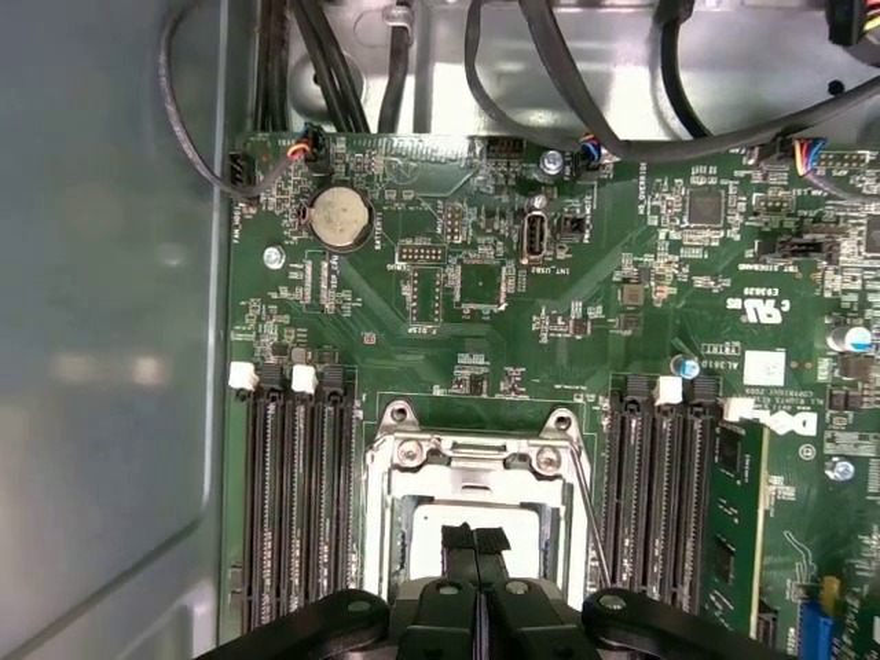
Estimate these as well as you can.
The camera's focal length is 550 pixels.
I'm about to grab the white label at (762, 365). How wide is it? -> 1.3 cm.
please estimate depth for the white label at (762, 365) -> 18.1 cm.
